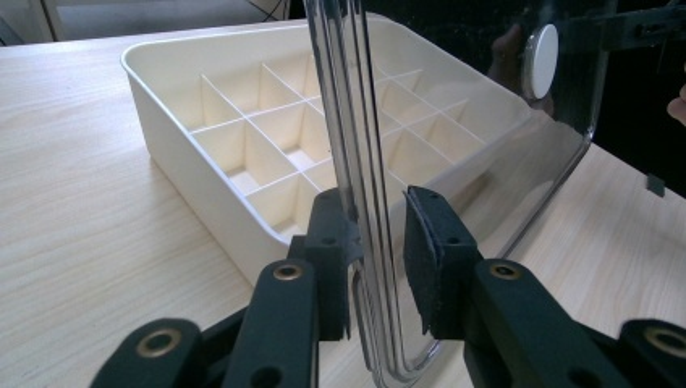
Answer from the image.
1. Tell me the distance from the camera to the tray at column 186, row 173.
216 millimetres
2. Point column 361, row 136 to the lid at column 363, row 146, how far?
2 millimetres
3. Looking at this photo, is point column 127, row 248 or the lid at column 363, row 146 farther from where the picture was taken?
point column 127, row 248
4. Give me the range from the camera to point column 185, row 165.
210 millimetres
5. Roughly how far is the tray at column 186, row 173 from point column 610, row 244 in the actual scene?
389 millimetres
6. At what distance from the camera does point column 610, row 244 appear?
345 millimetres
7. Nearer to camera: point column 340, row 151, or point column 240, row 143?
point column 340, row 151
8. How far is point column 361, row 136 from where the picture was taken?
78 millimetres
